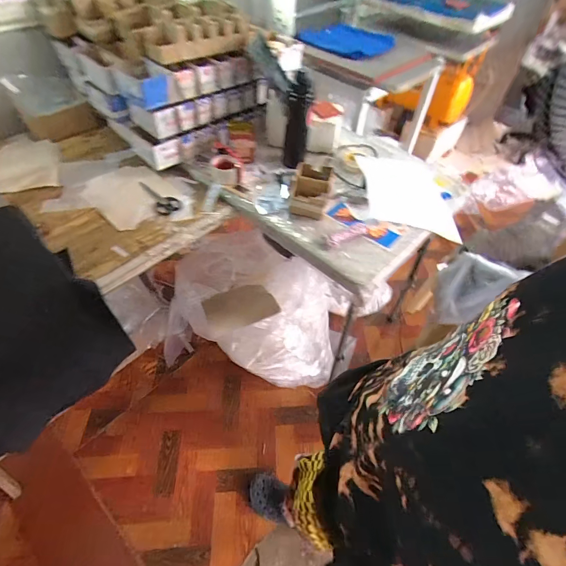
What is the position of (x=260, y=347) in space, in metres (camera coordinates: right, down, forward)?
(-0.078, 0.221, 1.176)

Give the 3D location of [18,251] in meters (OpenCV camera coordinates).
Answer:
(-0.578, -0.068, 0.751)

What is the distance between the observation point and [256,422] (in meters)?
1.302

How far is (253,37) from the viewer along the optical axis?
103.9 centimetres

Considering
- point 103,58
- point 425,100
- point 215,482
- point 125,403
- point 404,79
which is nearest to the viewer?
point 103,58

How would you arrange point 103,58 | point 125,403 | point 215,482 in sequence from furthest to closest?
1. point 125,403
2. point 215,482
3. point 103,58

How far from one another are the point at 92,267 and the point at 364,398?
2.329 feet

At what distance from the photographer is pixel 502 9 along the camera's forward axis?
165.2 centimetres

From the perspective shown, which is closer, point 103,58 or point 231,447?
point 103,58

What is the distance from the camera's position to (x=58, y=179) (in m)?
1.099

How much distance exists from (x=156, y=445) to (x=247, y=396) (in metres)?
0.364

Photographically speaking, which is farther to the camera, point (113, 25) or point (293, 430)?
point (293, 430)

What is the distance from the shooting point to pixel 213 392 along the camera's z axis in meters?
1.366

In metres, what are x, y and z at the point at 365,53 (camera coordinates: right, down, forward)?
(0.351, -0.975, 1.463)

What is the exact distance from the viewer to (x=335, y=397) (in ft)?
1.986

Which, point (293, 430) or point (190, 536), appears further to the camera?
point (293, 430)

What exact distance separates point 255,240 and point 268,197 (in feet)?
1.019

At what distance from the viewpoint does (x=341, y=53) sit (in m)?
1.433

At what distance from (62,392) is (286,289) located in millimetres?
656

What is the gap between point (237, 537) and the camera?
43.23 inches

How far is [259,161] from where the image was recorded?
3.662 ft

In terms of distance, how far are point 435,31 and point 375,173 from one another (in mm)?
1029

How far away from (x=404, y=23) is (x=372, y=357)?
1.570m
